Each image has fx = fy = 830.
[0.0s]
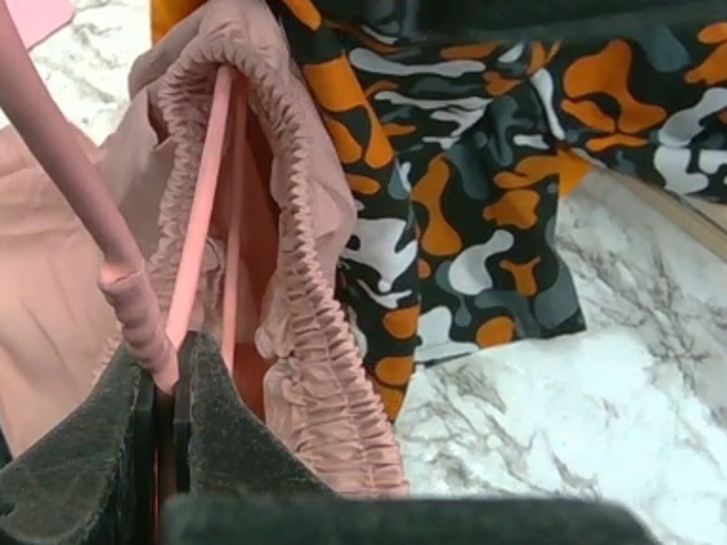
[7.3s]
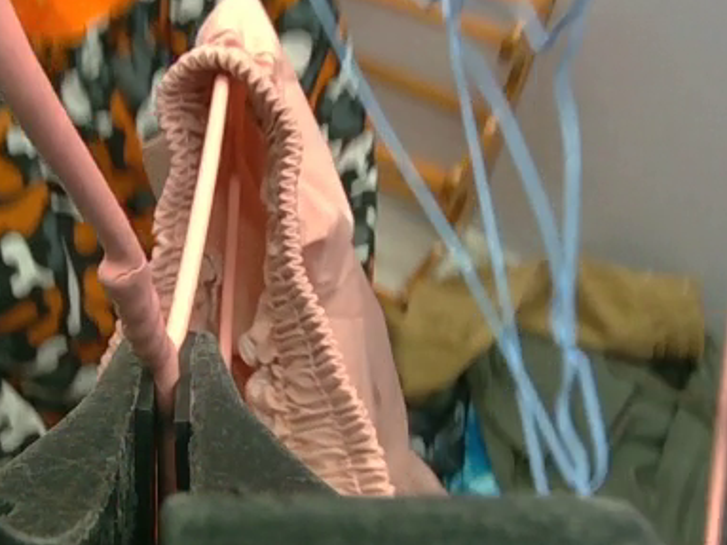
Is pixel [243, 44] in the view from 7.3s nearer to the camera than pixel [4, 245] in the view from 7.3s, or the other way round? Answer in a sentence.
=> Pixel [243, 44] in the view from 7.3s is closest.
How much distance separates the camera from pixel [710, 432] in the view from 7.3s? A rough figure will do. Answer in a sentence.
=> It's about 74 centimeters away.
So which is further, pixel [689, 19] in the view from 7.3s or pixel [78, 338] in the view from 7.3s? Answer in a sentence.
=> Pixel [689, 19] in the view from 7.3s sits farther back.
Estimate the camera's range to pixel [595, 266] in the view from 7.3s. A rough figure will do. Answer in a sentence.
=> It's 77 centimeters away.
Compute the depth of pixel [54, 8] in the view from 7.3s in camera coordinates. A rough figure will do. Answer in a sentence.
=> I'd estimate 47 centimeters.
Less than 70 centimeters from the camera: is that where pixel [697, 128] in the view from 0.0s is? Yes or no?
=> yes
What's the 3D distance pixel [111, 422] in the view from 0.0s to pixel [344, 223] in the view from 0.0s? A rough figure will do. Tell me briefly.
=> Close to 15 centimeters.
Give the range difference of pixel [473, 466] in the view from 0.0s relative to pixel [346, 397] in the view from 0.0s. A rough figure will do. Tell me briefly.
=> Something like 34 centimeters.
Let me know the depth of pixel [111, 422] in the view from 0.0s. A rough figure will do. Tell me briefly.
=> About 10 centimeters.
